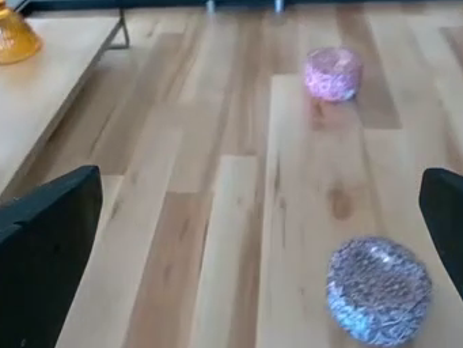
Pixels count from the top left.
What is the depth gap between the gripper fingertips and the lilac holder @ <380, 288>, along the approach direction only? 4.6 in ahead.
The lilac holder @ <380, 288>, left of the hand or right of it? Right, I think.
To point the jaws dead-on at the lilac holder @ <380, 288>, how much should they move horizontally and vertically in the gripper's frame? The gripper should go 3.3 in right and 5.1 in down.
